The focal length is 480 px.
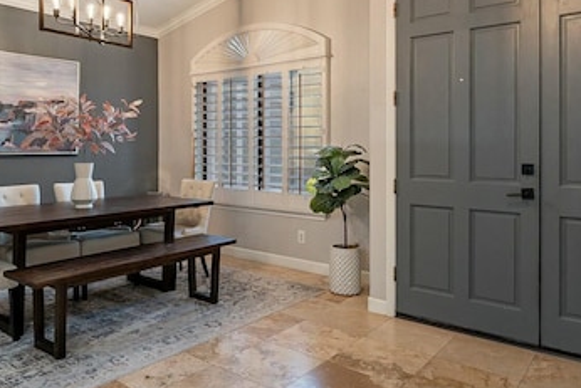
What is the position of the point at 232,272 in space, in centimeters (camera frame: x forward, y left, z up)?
(500, 60, -79)

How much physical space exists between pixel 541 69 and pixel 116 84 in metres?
4.56

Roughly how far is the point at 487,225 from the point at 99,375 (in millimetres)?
2601

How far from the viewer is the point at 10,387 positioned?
8.61 ft

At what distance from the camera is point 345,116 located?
15.1ft

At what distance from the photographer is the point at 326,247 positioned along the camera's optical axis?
492cm

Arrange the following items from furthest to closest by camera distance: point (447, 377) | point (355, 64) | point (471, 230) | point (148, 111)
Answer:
point (148, 111) → point (355, 64) → point (471, 230) → point (447, 377)

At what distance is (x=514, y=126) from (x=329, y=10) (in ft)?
7.29

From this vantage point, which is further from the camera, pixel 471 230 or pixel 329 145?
pixel 329 145

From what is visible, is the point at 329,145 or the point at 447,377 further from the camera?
the point at 329,145

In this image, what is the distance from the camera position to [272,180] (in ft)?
17.1

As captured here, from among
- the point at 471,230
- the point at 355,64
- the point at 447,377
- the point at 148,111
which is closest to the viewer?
the point at 447,377

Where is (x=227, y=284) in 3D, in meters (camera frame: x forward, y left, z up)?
(4.58, 0.60, -0.83)

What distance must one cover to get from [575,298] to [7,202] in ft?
14.2

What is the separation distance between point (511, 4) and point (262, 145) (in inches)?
111

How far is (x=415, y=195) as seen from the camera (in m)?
3.62

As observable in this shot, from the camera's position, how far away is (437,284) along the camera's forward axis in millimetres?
3615

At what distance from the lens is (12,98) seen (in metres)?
4.71

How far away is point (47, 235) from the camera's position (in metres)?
3.92

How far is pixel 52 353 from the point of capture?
2994mm

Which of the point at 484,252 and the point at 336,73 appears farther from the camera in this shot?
the point at 336,73

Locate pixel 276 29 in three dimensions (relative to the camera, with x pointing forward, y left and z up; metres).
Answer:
(4.97, 0.16, 1.75)

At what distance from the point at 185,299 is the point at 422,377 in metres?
2.06
